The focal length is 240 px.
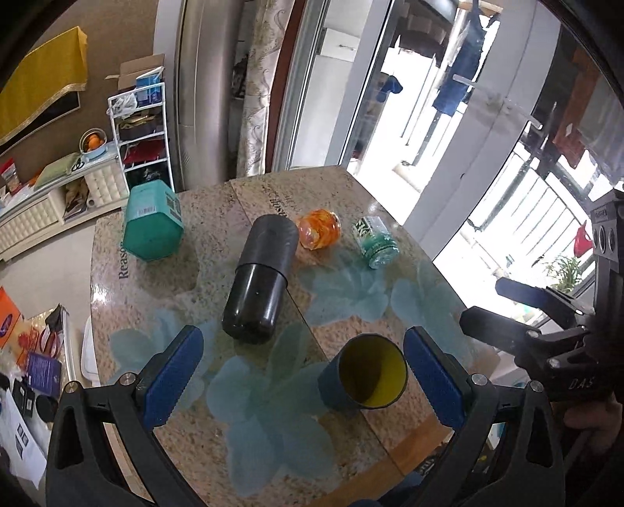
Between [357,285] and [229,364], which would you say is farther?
[357,285]

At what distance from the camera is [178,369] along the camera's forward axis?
8.5 centimetres

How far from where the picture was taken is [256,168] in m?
1.471

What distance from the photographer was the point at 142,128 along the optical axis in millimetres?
938

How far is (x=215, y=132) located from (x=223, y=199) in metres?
1.077

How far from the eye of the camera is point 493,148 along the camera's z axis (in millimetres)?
459

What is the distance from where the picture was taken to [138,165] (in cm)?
109.4

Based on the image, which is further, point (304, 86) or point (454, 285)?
point (454, 285)

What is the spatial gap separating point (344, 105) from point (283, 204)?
2.294 feet

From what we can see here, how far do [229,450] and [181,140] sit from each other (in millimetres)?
1556

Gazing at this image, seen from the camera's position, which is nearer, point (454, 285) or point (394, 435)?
point (394, 435)

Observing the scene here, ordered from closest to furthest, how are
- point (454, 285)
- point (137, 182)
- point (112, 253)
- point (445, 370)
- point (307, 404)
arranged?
1. point (445, 370)
2. point (307, 404)
3. point (112, 253)
4. point (137, 182)
5. point (454, 285)

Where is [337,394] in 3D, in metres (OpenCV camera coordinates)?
(0.030, 0.134, 0.210)

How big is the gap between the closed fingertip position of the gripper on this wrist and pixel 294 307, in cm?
23.0

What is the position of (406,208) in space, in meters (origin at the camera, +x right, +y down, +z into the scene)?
(0.915, -0.473, 2.046)

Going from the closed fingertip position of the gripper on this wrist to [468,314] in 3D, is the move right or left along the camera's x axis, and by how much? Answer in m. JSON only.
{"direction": "right", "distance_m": 0.096}

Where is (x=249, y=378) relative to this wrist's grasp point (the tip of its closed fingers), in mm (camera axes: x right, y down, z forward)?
(-75, 120, 147)

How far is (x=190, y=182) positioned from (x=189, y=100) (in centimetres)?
59.0

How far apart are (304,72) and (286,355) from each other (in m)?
1.459

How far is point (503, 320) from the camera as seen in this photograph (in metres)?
0.097

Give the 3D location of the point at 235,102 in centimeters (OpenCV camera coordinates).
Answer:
(-46.0, -101.2, 125.4)

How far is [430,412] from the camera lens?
281 millimetres

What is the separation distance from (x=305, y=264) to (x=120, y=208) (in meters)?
1.601

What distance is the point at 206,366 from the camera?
0.895 ft

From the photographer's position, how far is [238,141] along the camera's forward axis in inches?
57.88

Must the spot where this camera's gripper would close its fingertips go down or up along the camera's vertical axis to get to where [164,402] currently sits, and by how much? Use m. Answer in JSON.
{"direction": "down", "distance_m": 0.021}

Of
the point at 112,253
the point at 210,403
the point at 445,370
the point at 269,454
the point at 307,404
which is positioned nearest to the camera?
the point at 445,370
